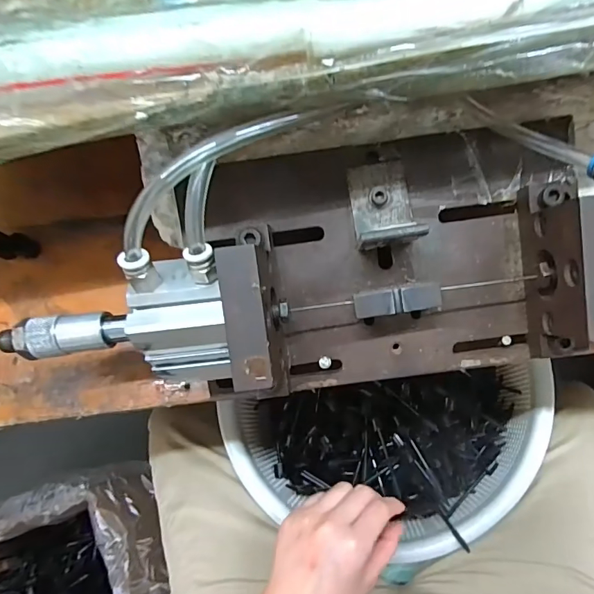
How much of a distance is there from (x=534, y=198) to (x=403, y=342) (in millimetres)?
114

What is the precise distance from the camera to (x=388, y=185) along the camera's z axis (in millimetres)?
272

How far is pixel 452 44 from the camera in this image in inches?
7.66

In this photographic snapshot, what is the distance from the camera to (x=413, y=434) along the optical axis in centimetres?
42.7

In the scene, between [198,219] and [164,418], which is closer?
[198,219]

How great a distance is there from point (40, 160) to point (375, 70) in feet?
0.924

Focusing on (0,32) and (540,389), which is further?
(540,389)

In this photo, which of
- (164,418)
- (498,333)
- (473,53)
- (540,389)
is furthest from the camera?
(164,418)

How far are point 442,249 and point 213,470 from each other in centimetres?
32.9

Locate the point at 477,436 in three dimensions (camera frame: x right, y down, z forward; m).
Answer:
(0.203, 0.156, 0.462)

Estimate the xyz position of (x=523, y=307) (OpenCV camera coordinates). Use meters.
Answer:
(0.147, 0.007, 0.272)

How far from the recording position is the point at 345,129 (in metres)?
0.295

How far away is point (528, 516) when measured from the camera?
0.392 m

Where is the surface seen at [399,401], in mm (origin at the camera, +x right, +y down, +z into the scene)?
(109, 110, 444)

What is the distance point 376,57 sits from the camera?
0.197 metres

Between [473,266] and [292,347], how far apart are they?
0.126 meters

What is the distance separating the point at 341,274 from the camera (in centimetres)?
28.2

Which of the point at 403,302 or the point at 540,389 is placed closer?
the point at 403,302

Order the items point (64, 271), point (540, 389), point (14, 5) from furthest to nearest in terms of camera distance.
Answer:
point (540, 389)
point (64, 271)
point (14, 5)

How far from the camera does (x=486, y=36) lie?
19.2 centimetres

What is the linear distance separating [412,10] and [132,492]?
2.022ft

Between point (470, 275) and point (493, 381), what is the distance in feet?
1.008

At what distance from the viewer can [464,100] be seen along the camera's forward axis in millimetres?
286
